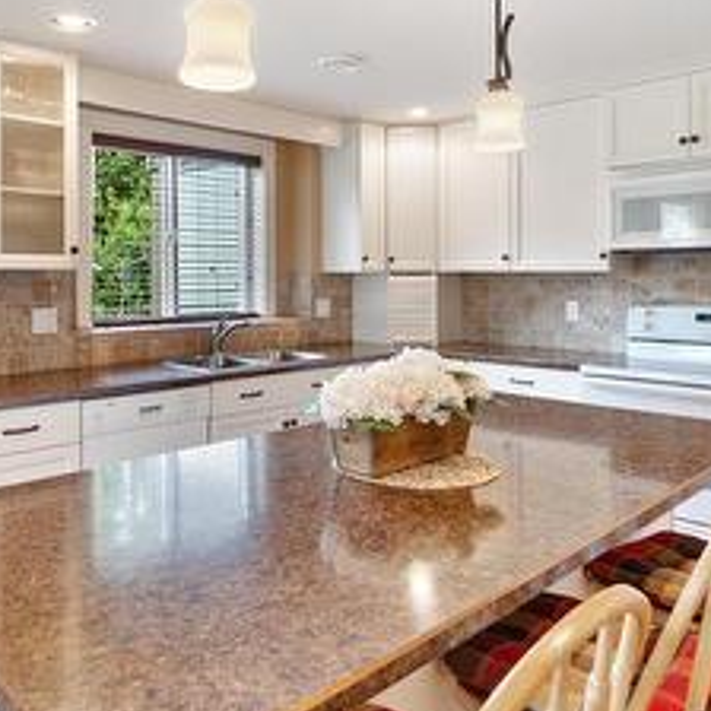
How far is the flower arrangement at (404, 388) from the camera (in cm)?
154.1
